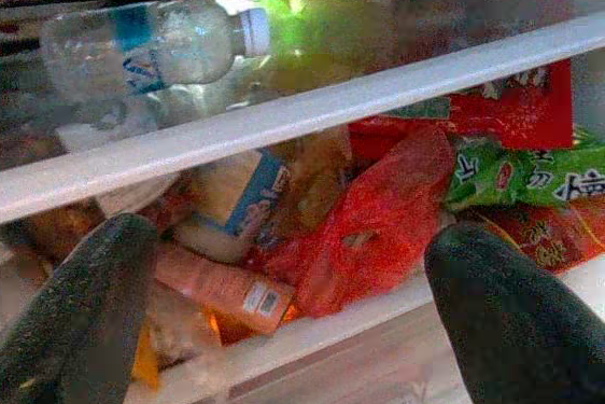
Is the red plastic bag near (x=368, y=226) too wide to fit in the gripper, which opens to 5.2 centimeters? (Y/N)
Y

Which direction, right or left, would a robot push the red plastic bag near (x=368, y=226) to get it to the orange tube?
left

